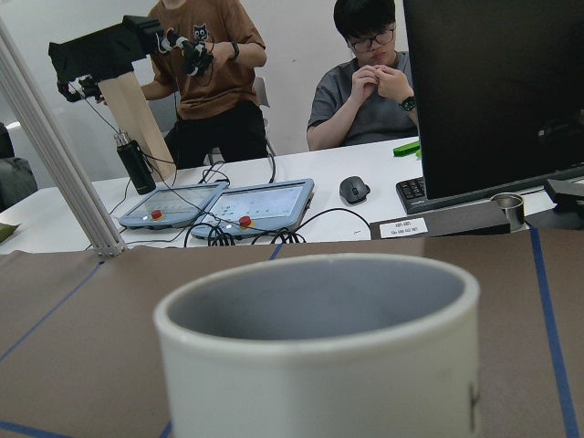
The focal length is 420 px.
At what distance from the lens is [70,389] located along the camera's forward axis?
1.913ft

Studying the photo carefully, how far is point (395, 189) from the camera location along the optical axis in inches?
40.70

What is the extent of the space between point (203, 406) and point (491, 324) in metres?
0.467

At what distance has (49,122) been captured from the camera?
75.9cm

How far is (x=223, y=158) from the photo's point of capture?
1.920m

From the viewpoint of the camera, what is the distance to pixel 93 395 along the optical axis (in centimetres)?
56.0

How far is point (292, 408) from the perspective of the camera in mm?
85

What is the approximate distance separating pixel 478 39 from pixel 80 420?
2.323ft

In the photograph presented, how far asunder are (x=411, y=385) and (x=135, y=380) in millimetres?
560

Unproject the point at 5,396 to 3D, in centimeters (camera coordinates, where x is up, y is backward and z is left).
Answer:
(-26.0, -60.9, 41.7)

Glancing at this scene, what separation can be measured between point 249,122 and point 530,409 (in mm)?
1634

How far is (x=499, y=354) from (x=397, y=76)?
101.0 centimetres

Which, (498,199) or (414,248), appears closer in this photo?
(414,248)

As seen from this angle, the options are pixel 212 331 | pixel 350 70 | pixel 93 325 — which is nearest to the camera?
pixel 212 331

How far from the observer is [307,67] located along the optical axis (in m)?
2.509

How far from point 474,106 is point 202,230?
706 mm

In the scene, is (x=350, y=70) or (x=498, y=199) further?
(x=350, y=70)

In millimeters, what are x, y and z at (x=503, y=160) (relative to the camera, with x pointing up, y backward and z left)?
(89, -650, -324)

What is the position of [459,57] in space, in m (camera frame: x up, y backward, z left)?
(0.214, -0.565, -0.223)

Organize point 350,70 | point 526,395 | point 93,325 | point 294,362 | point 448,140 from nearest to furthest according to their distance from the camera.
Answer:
point 294,362 < point 526,395 < point 448,140 < point 93,325 < point 350,70

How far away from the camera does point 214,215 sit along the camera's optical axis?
1.117 metres

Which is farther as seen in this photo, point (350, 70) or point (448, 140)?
point (350, 70)

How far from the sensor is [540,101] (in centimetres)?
60.4
